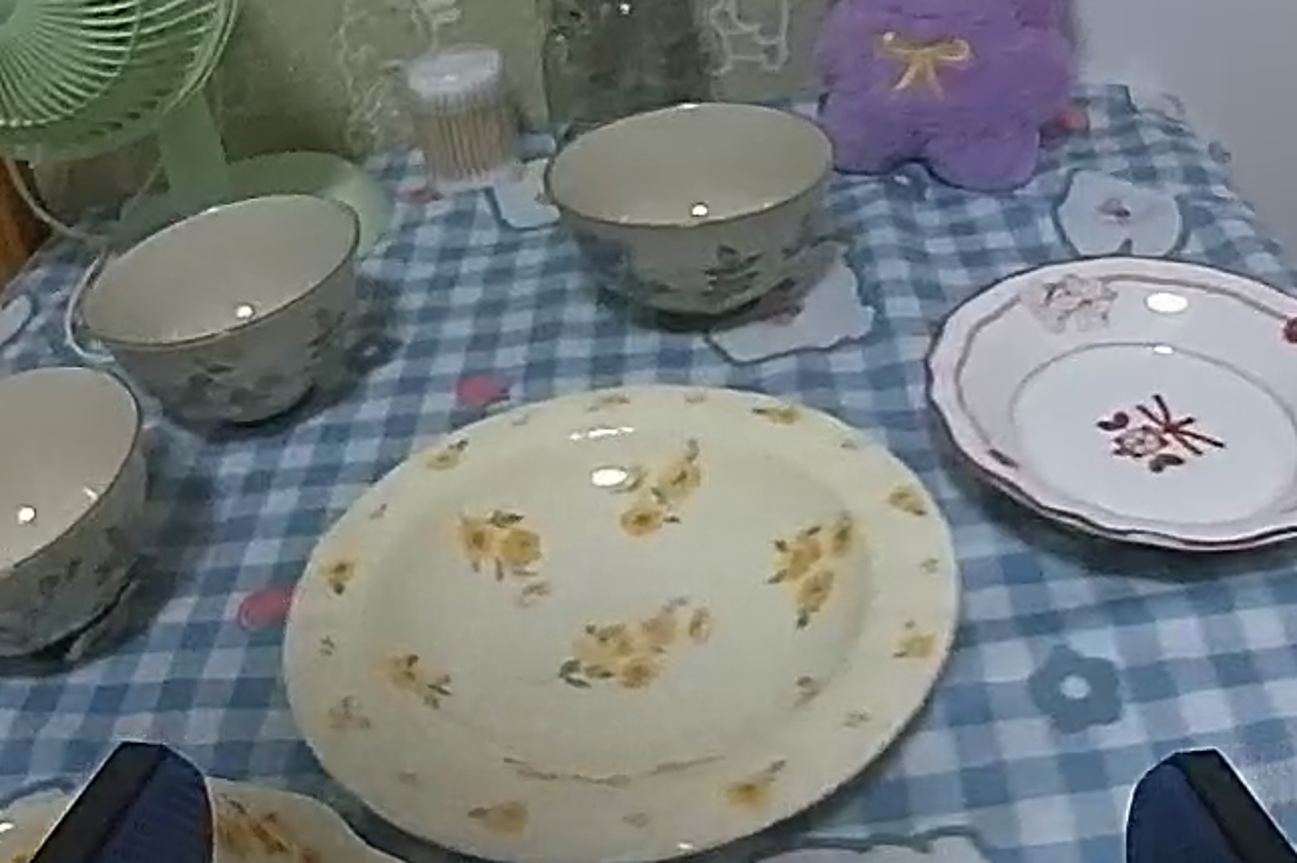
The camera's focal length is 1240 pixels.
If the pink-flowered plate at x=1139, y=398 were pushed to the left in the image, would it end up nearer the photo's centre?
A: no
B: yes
B: yes

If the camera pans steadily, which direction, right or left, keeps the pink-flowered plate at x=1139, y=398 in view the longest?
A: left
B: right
B: right

